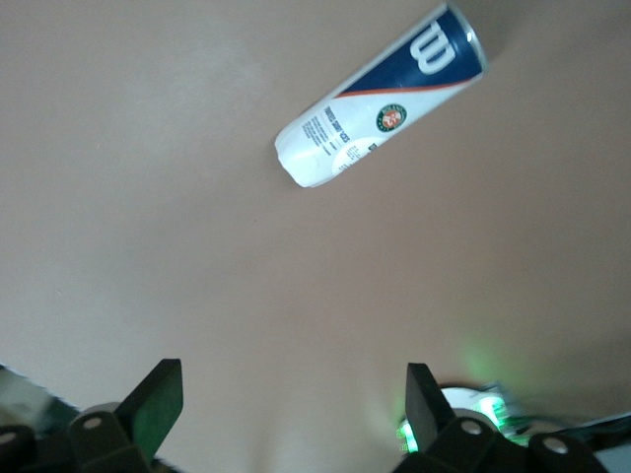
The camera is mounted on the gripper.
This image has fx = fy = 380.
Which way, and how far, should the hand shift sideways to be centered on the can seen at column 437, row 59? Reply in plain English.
The arm's lateral step to align the jaws with the can seen at column 437, row 59 is 113 millimetres to the right.
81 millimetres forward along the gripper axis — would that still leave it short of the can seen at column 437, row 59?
Yes
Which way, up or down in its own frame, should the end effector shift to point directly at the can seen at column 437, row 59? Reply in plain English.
In the gripper's own frame, pointing straight at the can seen at column 437, row 59 requires the gripper to move up.
